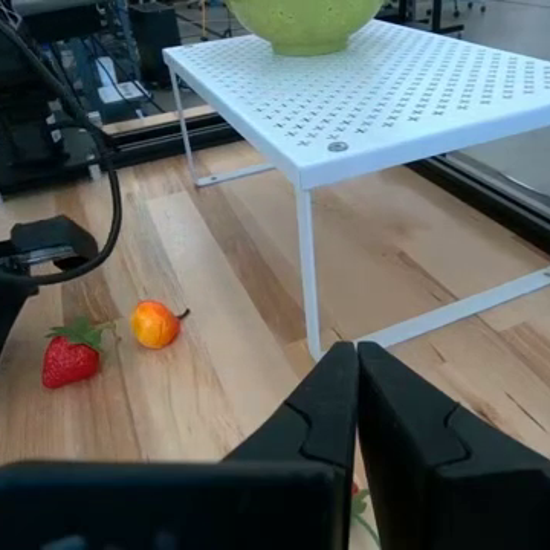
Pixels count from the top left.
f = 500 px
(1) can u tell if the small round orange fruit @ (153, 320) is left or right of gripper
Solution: Left.
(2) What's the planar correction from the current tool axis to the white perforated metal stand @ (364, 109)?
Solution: 19 mm right and 45 mm up.
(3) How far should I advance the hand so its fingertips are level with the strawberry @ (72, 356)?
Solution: 170 mm.
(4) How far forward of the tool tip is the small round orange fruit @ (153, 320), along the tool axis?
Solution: 199 mm.
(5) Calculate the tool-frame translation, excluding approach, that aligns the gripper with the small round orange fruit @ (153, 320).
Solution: 115 mm left and 86 mm down.
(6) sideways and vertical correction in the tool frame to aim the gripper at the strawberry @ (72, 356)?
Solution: 158 mm left and 97 mm down.
